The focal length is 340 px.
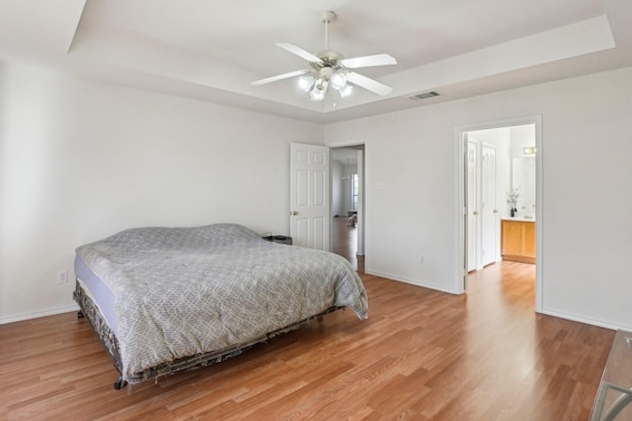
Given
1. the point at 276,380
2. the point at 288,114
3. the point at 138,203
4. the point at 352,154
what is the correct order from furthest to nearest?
the point at 352,154
the point at 288,114
the point at 138,203
the point at 276,380

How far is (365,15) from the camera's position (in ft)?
8.61

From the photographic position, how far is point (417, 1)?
2443mm

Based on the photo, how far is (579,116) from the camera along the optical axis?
3.21 meters

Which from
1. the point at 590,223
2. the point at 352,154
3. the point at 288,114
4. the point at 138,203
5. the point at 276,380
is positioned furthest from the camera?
the point at 352,154

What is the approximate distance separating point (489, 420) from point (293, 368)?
1.25m

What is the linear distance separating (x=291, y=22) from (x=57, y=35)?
178cm

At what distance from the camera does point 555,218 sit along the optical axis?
340cm

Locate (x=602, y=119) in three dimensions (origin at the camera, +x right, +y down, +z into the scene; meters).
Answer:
(2.67, -0.85, 3.09)

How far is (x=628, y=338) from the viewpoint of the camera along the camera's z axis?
2006 millimetres

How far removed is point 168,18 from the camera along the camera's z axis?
276 centimetres

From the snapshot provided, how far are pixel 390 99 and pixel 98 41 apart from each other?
120 inches

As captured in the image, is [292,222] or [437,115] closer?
[437,115]

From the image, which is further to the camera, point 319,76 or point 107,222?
point 107,222

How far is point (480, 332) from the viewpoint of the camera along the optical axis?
9.91 ft

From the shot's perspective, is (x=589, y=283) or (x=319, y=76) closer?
(x=319, y=76)

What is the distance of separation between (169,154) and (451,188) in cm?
344

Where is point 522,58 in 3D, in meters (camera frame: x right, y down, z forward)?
(1.87, -1.38, 2.99)

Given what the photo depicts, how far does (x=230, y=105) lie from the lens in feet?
14.5

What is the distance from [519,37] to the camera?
2.97 metres

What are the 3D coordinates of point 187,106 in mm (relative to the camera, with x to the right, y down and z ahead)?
(-1567, -1280, 4152)

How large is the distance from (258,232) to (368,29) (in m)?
3.06

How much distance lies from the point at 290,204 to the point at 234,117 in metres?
1.50
